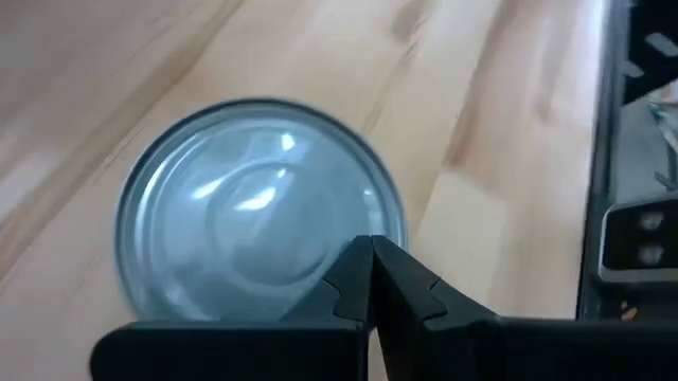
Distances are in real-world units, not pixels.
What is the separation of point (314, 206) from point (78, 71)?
0.316 ft

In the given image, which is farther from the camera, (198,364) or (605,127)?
(605,127)

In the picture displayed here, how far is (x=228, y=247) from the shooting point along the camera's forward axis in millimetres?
114

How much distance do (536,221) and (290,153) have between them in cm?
12.5

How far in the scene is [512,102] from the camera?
0.192 metres

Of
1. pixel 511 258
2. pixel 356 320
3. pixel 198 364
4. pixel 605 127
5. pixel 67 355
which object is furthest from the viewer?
pixel 605 127

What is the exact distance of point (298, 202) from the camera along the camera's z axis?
0.125 meters

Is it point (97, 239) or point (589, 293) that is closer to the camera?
point (97, 239)

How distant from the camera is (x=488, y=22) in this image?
8.15 inches

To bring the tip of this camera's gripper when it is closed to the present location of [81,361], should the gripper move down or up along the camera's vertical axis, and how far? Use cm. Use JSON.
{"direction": "down", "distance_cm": 2.9}

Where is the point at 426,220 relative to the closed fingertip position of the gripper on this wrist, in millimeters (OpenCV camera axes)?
(27, -7, 40)

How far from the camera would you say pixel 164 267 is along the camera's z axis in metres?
0.107

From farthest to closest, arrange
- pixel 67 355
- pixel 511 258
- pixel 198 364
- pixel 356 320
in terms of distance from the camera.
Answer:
pixel 511 258 > pixel 67 355 > pixel 356 320 > pixel 198 364

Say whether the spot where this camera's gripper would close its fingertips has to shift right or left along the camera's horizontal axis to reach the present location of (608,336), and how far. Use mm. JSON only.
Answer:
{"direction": "right", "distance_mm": 17}

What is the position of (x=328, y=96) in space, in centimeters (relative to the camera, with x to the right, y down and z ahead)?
(-0.5, -4.3, 15.2)

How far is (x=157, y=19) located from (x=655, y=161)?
290 millimetres

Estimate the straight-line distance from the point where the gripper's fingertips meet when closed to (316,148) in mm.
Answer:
46

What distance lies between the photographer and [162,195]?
4.41 inches

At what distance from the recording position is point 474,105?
181 mm

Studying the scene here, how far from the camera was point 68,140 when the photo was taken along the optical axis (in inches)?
4.44

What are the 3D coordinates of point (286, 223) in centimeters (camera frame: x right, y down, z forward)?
(-1.9, 1.1, 12.2)

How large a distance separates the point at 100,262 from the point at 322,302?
8.2 cm

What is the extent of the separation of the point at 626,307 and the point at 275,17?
8.47 inches

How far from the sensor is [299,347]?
34 mm

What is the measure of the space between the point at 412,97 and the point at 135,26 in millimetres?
122

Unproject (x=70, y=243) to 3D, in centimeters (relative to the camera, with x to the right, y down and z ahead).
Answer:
(-8.3, 1.6, 10.4)

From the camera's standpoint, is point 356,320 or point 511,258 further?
point 511,258
